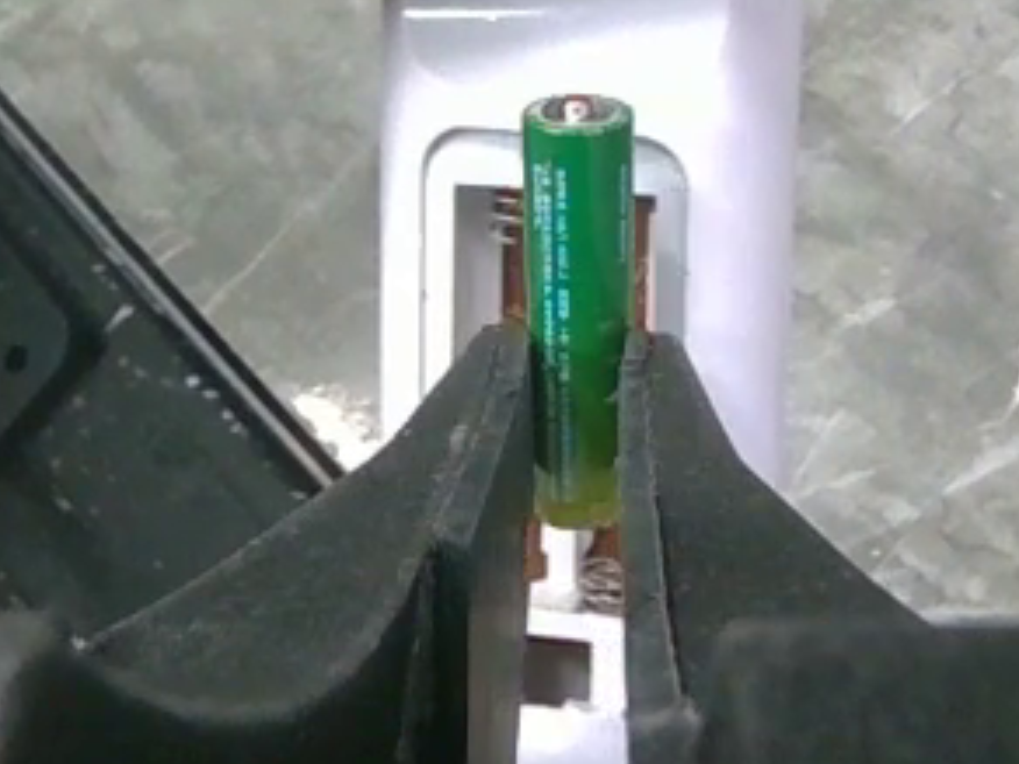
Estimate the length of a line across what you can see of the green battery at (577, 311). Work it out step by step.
Actual size: about 4.2 cm
Edges: (577, 95), (577, 528)
Size in pixels = 528 - 95 = 433 px
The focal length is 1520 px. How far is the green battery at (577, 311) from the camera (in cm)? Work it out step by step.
Depth = focal length * actual size / size in pixels = 1520 * 4.2 / 433 = 14.7 cm
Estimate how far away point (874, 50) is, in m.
0.307
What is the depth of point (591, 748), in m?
0.160
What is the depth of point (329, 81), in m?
0.344
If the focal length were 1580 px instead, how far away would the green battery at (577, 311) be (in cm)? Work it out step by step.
Depth = focal length * actual size / size in pixels = 1580 * 4.2 / 433 = 15.3 cm
